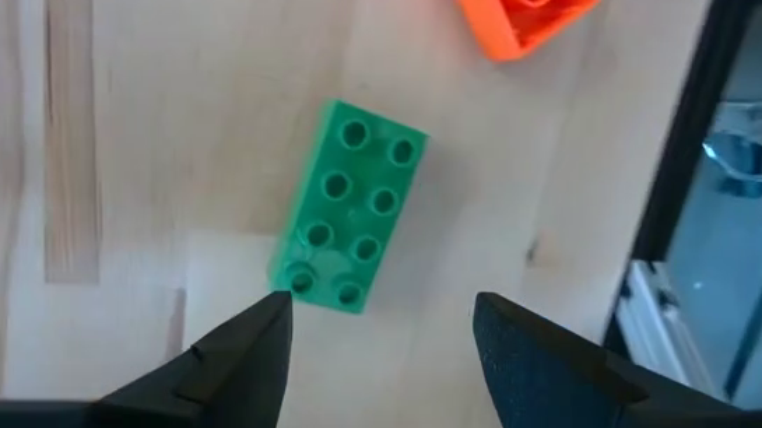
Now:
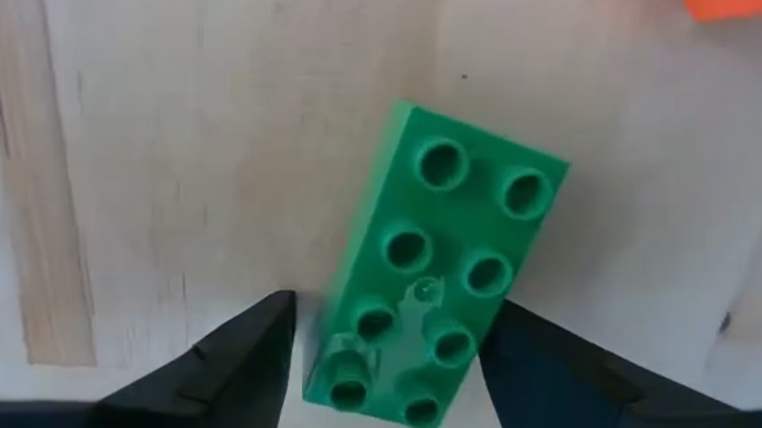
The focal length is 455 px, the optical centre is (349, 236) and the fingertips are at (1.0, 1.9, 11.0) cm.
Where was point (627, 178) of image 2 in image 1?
[464, 153]
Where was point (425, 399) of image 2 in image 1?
[351, 285]
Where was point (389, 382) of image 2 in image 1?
[328, 276]
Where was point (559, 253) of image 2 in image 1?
[429, 199]
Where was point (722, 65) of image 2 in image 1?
[506, 87]
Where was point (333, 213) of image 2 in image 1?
[284, 161]
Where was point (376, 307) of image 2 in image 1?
[319, 223]
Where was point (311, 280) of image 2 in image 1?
[271, 201]
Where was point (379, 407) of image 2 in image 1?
[322, 294]
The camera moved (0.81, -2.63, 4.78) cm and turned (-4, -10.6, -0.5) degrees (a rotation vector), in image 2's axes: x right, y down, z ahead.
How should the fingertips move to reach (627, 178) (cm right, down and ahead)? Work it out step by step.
In image 1: (464, 153)
Lens distortion: small
Corrected for the turn = (464, 153) rotated by (4, 10.6, 0.5) degrees = (563, 114)
Parallax in x = 563 - 627 = -64 px
Pixels from centre = 563 - 349 = 214 px
Depth = (focal length * move right - pixels from centre * move ahead) / parallax = (455 * 0.81 - 214 * 4.78) / (-64) = (368.55 - 1022.92) / (-64) = -654.37 / (-64) = 10.2 cm
Right of the camera = (x - centre x) * depth / focal length = (627 - 349) * 10.2 / 455 = 6.2 cm
Down from the camera = (y - centre y) * depth / focal length = (178 - 236) * 10.2 / 455 = -1.3 cm
From the fingertips = (right, down, depth) - fingertips = (6.2, -1.3, 10.2) - (1.0, 1.9, 11.0) = (5.2, -3.2, -0.8) cm
Is that point where the fingertips would close? no
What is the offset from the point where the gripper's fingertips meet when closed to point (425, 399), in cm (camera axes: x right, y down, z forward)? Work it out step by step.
In image 1: (351, 285)
Lens distortion: small
Corrected for the turn = (351, 285) rotated by (4, 10.6, 0.5) degrees = (436, 254)
Parallax in y = 254 - 399 = -145 px
Pixels from centre = 254 - 236 = 18 px
Depth = (focal length * move down - pixels from centre * move ahead) / parallax = (455 * (-2.63) - 18 * 4.78) / (-145) = (-1196.65 - 86.04) / (-145) = -1282.69 / (-145) = 8.8 cm
Right of the camera = (x - centre x) * depth / focal length = (425 - 349) * 8.8 / 455 = 1.5 cm
Down from the camera = (y - centre y) * depth / focal length = (399 - 236) * 8.8 / 455 = 3.2 cm
From the fingertips = (right, down, depth) - fingertips = (1.5, 3.2, 8.8) - (1.0, 1.9, 11.0) = (0.5, 1.3, -2.2) cm
Is that point where the fingertips would close? yes
